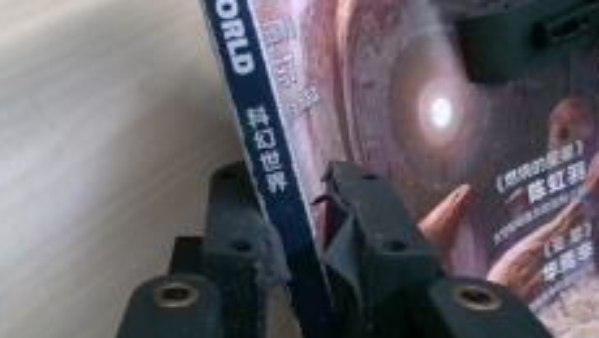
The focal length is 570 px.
Question: distance camera pixel (571, 289)
(in inches) Just the number.
Answer: 8.8

Question: hey which is further back, pixel (48, 230) or pixel (438, 292)
Answer: pixel (48, 230)

Question: how far is it pixel (589, 89) to pixel (3, 170)
(in inches) Just the number.
Answer: 8.5

Question: Estimate the extra distance from the camera to pixel (235, 154) compared with pixel (3, 170). (in inches) Just the number.
Answer: 2.1

Question: Give the depth of pixel (589, 89) relative to the camera. (in inches) Just the number.
Answer: 8.3

Question: pixel (48, 100) further than 3.9 inches from cam
Answer: yes

Question: Estimate the real-world distance between pixel (571, 289) and pixel (438, 292). (in inches) Just the number.
Answer: 6.9

